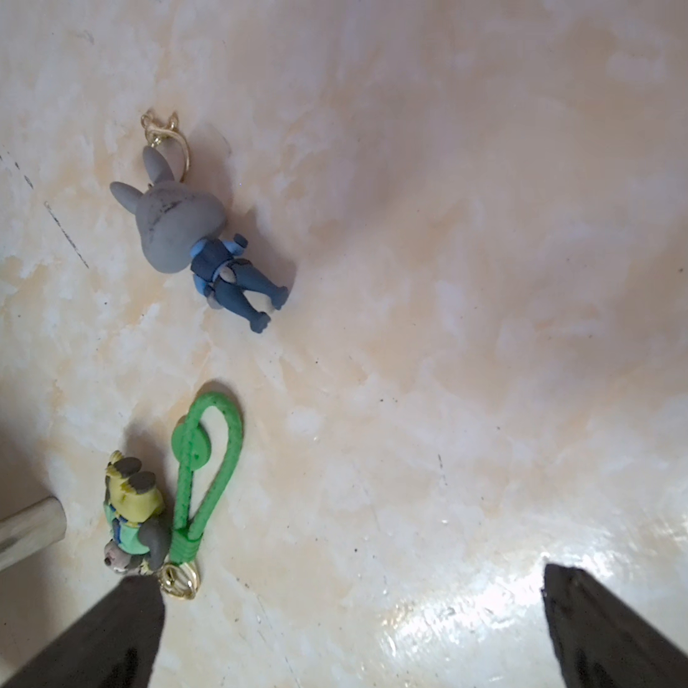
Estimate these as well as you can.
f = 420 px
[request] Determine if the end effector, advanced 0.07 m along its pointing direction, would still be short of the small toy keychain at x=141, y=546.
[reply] Yes
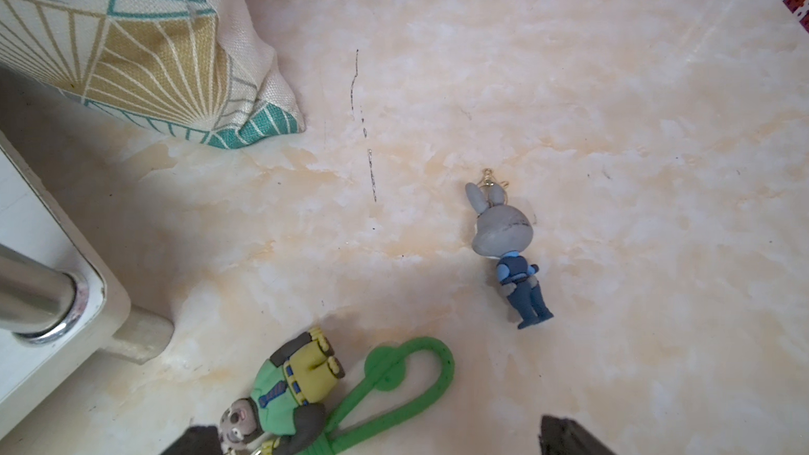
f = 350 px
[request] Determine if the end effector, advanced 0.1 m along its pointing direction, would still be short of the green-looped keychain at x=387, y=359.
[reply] No
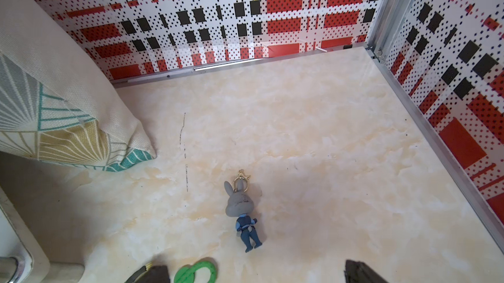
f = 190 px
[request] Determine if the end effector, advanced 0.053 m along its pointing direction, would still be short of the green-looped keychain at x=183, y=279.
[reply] Yes
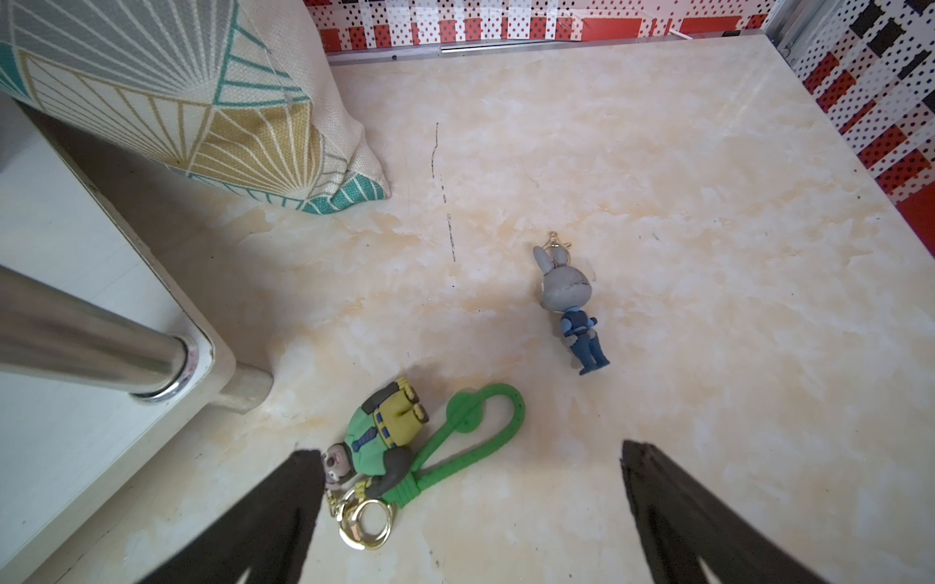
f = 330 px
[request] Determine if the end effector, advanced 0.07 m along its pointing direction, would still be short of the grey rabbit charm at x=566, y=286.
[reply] Yes
